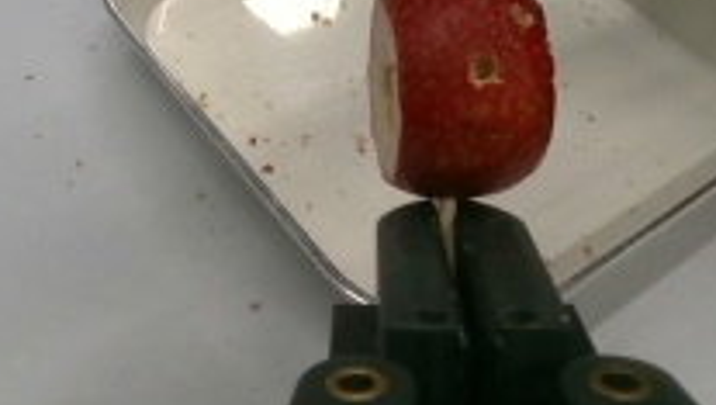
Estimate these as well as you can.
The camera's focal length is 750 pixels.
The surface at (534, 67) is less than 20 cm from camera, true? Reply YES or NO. YES
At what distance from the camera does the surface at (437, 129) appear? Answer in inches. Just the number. 3.4
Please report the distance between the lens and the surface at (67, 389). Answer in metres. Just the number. 0.144
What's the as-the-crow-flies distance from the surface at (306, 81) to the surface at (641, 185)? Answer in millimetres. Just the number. 90
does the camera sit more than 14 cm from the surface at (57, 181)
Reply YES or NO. YES
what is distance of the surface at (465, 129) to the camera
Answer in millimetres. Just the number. 86
